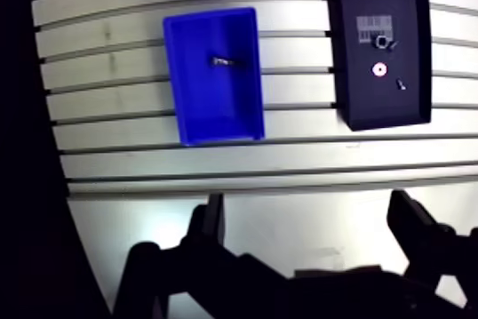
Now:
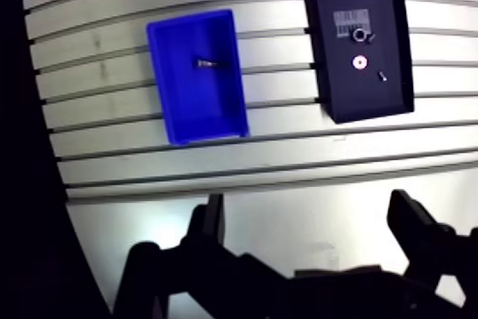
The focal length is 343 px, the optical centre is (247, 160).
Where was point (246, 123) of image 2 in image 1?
[262, 125]
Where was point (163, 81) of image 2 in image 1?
[178, 77]
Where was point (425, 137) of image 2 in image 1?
[437, 148]
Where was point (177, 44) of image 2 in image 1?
[192, 40]
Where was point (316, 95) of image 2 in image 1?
[333, 100]
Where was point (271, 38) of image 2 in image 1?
[291, 39]
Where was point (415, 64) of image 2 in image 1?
[435, 74]
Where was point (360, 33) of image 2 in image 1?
[382, 40]
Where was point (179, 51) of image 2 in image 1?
[194, 47]
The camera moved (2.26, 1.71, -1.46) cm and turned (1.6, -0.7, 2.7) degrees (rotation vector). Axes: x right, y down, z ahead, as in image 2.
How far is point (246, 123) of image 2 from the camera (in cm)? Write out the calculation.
In image 1: (262, 125)
Lens distortion: small
Corrected for the turn = (262, 125) rotated by (-1.6, 0.7, -2.7) degrees = (265, 134)
Shift in x = 265 − 246 = 19 px
Pixels from centre = 265 − 247 = 18 px
Depth = (focal length × move right − pixels from centre × move ahead) / shift = (343 × 2.26 − 18 × (-1.46)) / 19 = (775.18 − (-26.28)) / 19 = 801.46 / 19 = 42.2 cm
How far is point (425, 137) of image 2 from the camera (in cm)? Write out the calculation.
In image 1: (437, 148)
Lens distortion: too large to triangulate
Depth ≈ 49.7 cm
